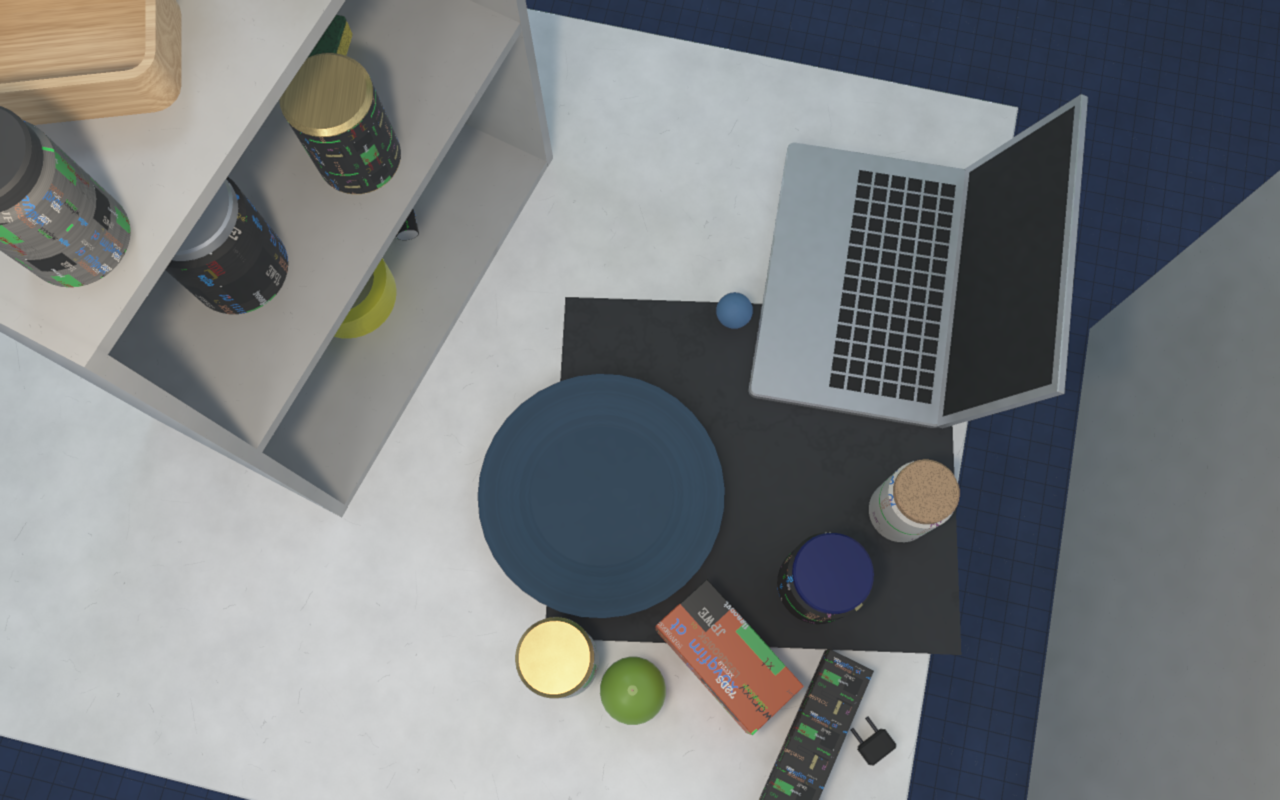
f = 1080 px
Query: I want to know how far the jar at (x=825, y=578) is from the laptop at (x=923, y=279). (in millimetres)
Result: 382 mm
Query: i need the depth for the plate at (x=600, y=495)
(in millimetres)
Result: 1154 mm
Query: How far off is the spot at pixel (x=933, y=784) from the spot at pixel (x=541, y=626), in millimetres?
Result: 927 mm
Query: Quick one: depth of the jar at (x=825, y=578), in millimetres?
Result: 1020 mm
Query: The laptop at (x=923, y=279) is less than 660 mm from camera, true?
Result: no
Query: Find the distance between the plug at (x=875, y=744) and the camera. (in millimetres)
Result: 1076 mm
Query: Which of the two, the spot at pixel (x=161, y=219) or the spot at pixel (x=602, y=563), is further from the camera?
Result: the spot at pixel (x=602, y=563)
Query: If you measured from the camera, would the spot at pixel (x=119, y=625) or the spot at pixel (x=933, y=784) be closer?
Result: the spot at pixel (x=119, y=625)
